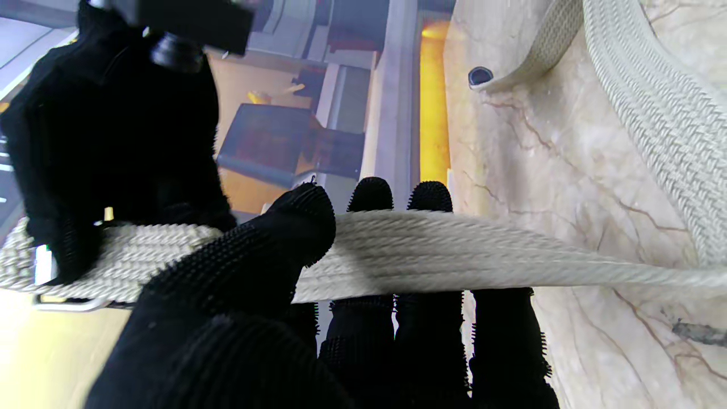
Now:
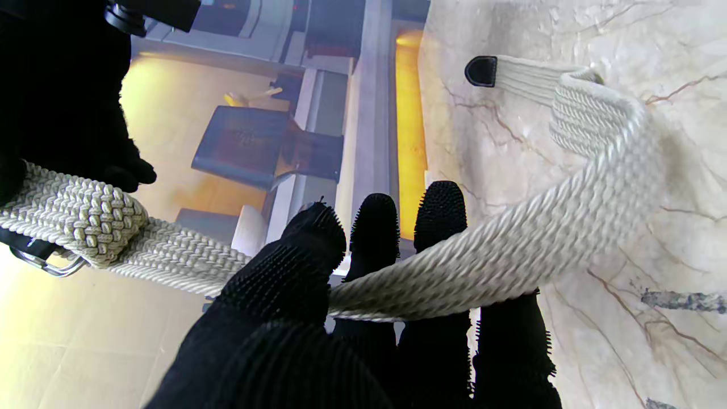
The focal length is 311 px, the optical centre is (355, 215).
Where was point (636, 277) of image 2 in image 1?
[668, 305]
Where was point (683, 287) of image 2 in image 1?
[719, 322]
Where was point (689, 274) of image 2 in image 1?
[725, 309]
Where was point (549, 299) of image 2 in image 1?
[573, 316]
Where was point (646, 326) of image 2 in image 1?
[676, 359]
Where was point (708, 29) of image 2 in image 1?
out of view
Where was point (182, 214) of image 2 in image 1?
hidden
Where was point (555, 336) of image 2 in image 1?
[576, 355]
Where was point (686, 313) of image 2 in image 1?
[721, 351]
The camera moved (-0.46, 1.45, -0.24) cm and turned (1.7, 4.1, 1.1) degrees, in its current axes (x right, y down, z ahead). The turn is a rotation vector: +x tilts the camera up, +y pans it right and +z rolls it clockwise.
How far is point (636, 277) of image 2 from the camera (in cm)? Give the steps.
Same point in image 1: (668, 305)
Lens distortion: small
With the camera's turn undone = (668, 305) rotated by (-1.7, -4.1, -1.1) degrees = (630, 303)
Parallax in y = 303 - 277 = 26 px
Pixels from centre = 303 - 215 = 88 px
Depth = (focal length * move down - pixels from centre * move ahead) / parallax = (311 * 1.45 - 88 * (-0.24)) / 26 = (450.95 - (-21.12)) / 26 = 472.07 / 26 = 18.2 cm
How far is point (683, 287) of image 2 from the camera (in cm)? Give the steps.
Same point in image 1: (719, 322)
Lens distortion: too large to triangulate
Depth by eye ≈ 14.9 cm
